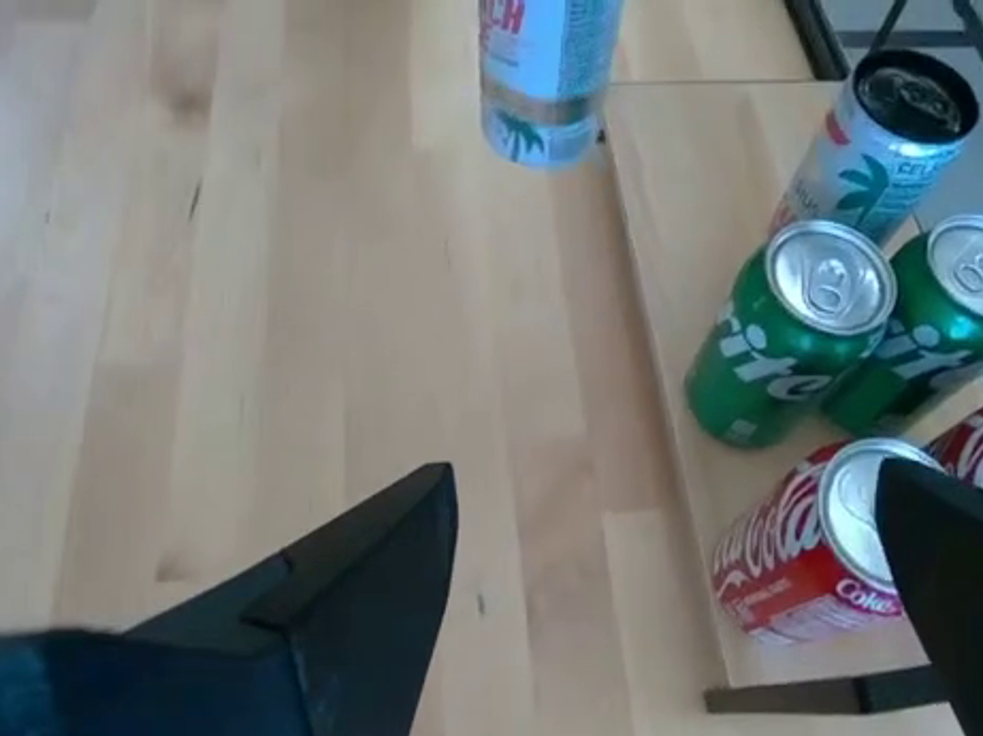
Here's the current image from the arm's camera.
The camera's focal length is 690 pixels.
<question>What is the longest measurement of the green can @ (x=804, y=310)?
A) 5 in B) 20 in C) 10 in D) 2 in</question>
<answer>A</answer>
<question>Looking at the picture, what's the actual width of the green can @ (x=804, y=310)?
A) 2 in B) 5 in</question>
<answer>A</answer>
